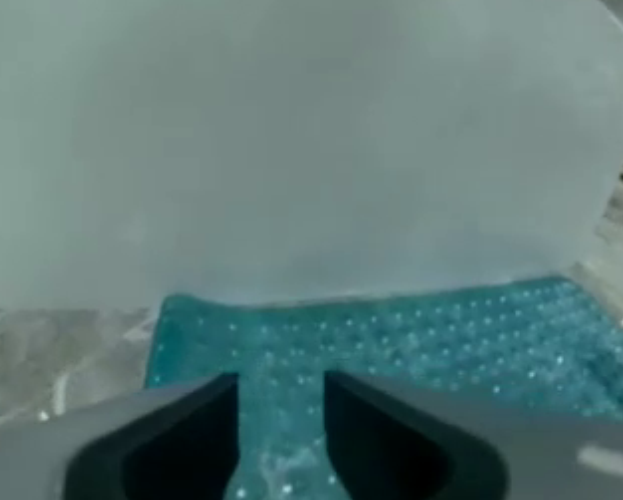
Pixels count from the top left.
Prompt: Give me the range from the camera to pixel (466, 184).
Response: approximately 0.529 m

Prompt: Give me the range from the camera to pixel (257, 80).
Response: approximately 0.337 m

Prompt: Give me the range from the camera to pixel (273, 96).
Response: approximately 0.354 m

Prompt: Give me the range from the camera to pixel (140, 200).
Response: approximately 0.380 m

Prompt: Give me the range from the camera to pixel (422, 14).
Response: approximately 0.338 m

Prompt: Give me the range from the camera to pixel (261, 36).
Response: approximately 0.307 m

